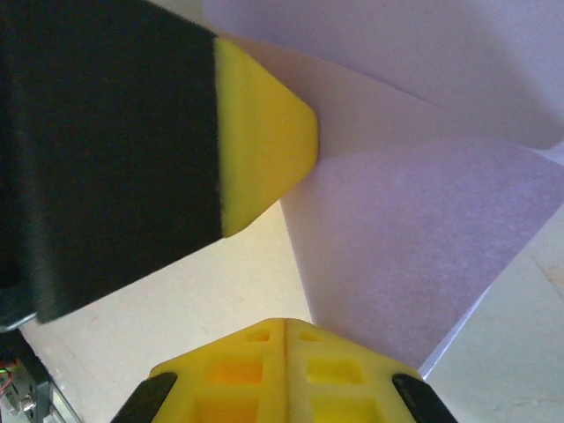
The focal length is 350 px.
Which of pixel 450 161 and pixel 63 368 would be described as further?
pixel 63 368

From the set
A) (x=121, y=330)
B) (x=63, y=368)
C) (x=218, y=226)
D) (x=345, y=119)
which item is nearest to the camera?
(x=218, y=226)

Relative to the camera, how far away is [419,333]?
0.089 meters

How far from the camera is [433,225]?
82 mm

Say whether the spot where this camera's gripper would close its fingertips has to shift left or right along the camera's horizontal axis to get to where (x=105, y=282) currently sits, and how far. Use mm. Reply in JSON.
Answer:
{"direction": "left", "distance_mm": 30}

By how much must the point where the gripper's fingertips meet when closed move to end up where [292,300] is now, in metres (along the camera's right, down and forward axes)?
(0.002, -0.005, 0.018)

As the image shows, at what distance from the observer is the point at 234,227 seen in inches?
2.67

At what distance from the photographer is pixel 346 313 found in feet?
0.331

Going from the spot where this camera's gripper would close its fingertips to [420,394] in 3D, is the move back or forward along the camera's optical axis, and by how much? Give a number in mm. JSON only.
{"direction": "back", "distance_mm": 36}

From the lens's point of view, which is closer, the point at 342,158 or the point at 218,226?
the point at 218,226

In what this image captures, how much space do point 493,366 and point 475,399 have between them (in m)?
0.011

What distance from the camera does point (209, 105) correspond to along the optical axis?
0.200 feet

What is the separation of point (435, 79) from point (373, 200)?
0.102 feet

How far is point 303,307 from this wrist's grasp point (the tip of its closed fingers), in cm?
1.7

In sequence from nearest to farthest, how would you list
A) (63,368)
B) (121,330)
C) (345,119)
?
1. (345,119)
2. (121,330)
3. (63,368)

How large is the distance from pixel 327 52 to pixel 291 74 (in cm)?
1.2

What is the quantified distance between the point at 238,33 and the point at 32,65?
0.223ft

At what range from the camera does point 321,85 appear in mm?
90

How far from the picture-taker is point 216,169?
0.208 ft

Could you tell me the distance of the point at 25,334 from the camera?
0.297m

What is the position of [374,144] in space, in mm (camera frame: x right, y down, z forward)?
(23, -16, 86)

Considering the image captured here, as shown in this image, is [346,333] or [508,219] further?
[346,333]

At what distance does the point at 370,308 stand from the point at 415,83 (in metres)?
0.059

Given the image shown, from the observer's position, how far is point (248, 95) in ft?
0.215

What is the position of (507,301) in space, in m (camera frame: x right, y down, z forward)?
(0.050, 0.020, 0.076)

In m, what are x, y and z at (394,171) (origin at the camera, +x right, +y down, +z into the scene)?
(0.028, -0.010, 0.084)

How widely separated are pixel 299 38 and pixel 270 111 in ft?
0.103
